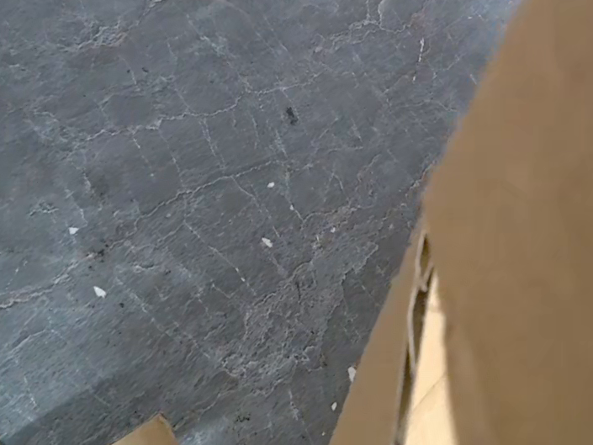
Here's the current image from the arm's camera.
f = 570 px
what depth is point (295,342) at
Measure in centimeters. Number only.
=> 25.7
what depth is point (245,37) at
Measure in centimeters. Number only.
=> 28.8
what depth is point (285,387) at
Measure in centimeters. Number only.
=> 24.9
